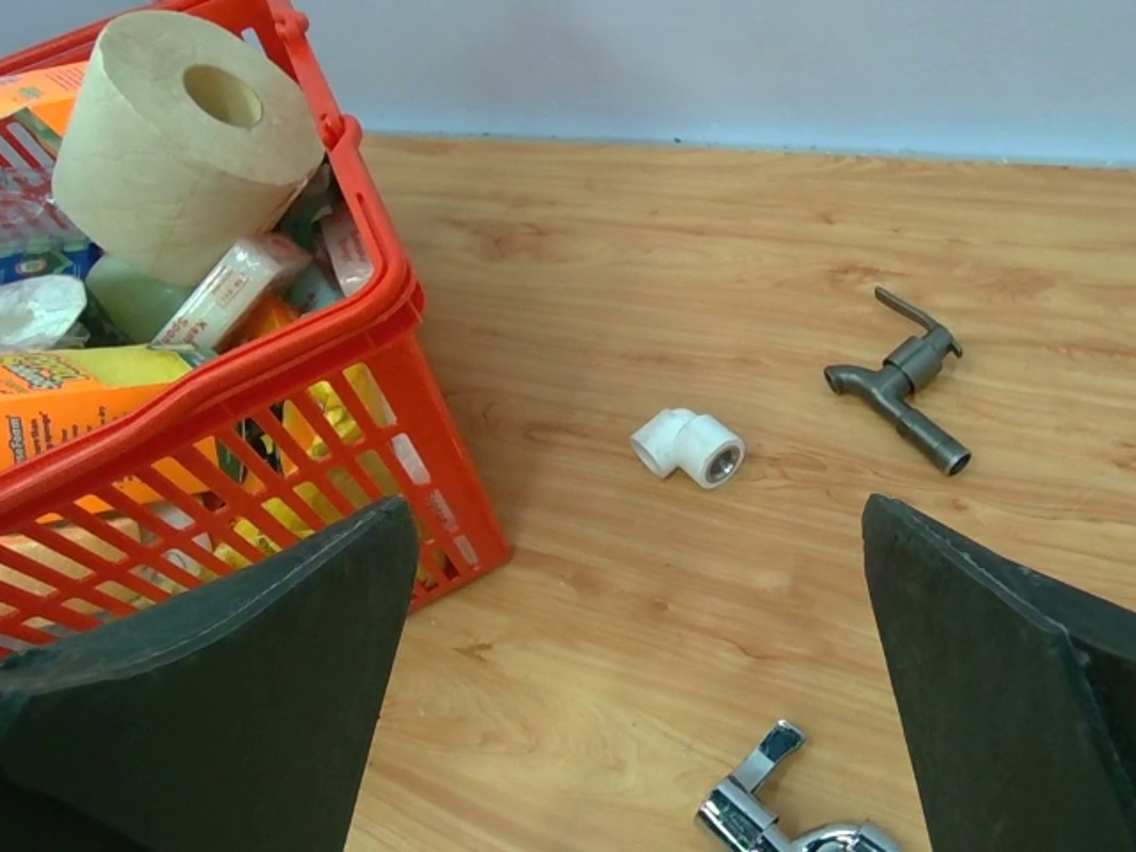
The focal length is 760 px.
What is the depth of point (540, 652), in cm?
43.9
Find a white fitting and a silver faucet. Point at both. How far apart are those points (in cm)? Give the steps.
White fitting: pixel (684, 439), depth ≈ 46.9 cm
Silver faucet: pixel (735, 815), depth ≈ 34.5 cm
Offset across the image ≈ 16.9 cm
Depth offset = 46.9 - 34.5 = 12.4 cm
Total distance = √(offset across the image² + depth offset²) = √(16.9² + 12.4²) = 21.0 cm
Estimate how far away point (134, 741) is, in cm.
6.8
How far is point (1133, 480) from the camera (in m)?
0.431
